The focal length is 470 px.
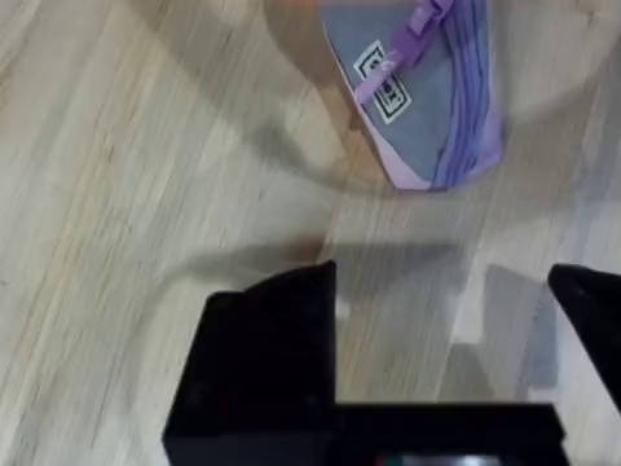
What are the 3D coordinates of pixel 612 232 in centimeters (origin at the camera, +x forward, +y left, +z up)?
(28.6, -19.0, 0.0)

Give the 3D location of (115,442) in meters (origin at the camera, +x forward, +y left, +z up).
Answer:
(0.285, 0.115, -0.124)

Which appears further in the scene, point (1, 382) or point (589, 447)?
point (1, 382)

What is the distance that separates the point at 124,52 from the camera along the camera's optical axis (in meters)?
0.315

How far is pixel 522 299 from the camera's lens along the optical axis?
284mm

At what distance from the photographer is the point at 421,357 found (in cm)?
28.3

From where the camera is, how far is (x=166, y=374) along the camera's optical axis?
289 mm

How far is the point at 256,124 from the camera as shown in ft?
1.001

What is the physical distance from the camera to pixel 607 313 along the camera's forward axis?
15.6cm

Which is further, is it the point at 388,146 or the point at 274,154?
the point at 274,154

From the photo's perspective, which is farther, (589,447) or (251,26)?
(251,26)

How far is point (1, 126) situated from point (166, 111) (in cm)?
10.5

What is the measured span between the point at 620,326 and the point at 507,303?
13.8cm

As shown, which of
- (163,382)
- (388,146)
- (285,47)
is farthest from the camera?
(285,47)

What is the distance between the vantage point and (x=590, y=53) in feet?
0.988

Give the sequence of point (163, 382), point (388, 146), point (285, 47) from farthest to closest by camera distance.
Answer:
point (285, 47) → point (163, 382) → point (388, 146)

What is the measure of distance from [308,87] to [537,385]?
0.768ft

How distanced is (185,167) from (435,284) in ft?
0.568

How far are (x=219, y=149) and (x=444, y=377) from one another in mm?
199

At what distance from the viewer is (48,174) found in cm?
30.8

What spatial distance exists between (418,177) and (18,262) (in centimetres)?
24.9

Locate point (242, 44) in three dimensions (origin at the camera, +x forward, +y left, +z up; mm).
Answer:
(312, 44, 123)

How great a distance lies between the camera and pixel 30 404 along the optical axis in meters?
0.291
